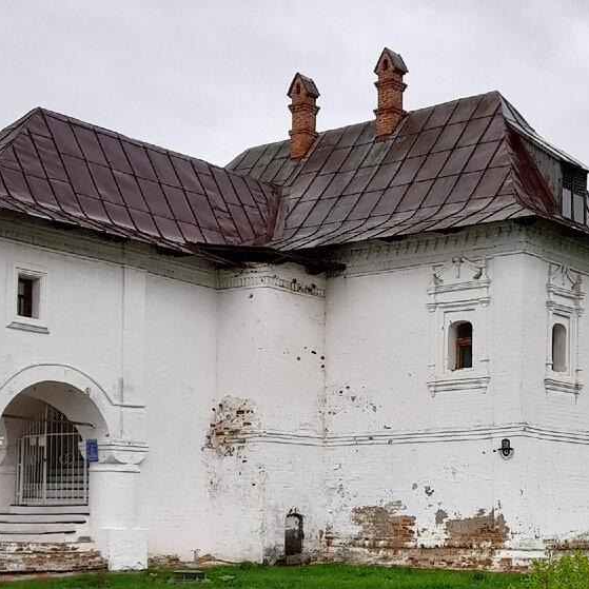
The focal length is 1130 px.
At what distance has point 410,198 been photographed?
20457 mm

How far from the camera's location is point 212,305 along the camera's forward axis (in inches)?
793

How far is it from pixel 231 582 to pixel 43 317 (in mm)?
4911

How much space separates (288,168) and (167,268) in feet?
17.4

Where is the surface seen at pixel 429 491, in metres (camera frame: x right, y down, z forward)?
(2.24, 3.27, 18.54)

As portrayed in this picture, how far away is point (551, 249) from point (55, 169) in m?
8.28

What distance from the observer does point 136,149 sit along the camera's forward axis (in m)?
21.3

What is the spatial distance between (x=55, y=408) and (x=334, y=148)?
766 centimetres

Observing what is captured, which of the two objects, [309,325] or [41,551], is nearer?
[41,551]

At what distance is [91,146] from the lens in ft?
66.7

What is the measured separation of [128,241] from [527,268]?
21.1 ft

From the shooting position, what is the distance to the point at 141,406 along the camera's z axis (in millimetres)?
18434

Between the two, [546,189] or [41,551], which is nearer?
[41,551]

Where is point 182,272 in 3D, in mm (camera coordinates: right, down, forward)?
(-1890, -364, 19666)

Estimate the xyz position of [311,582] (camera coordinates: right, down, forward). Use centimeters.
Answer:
(24, 411, 1597)

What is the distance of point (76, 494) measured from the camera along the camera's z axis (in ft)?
66.7

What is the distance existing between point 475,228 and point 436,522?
16.0ft

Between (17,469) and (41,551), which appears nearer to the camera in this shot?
(41,551)

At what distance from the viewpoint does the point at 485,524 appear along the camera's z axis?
58.0 ft

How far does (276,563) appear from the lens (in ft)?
62.1

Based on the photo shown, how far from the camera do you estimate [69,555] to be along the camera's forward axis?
1711 cm
